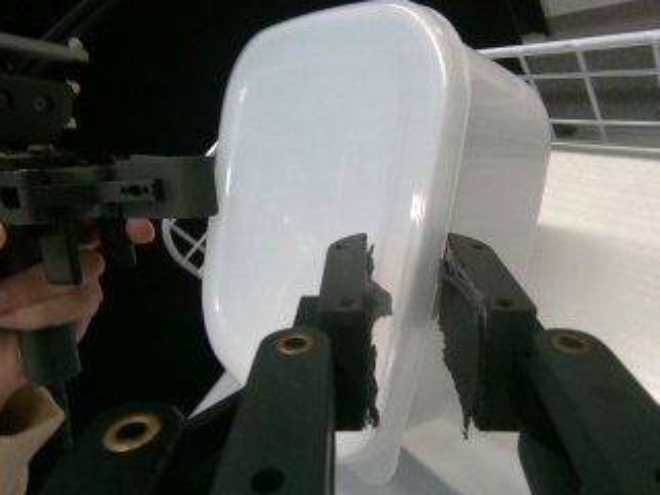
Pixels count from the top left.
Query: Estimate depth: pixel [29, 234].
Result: approximately 21.5 cm
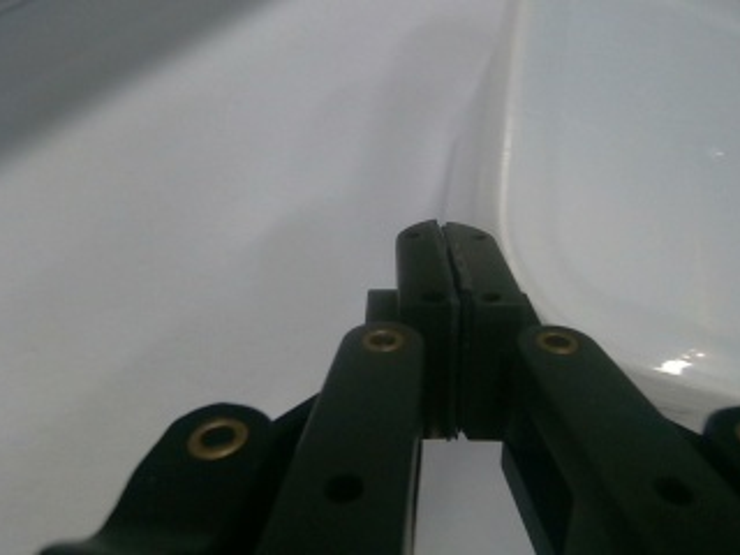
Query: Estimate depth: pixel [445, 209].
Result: approximately 17.5 cm
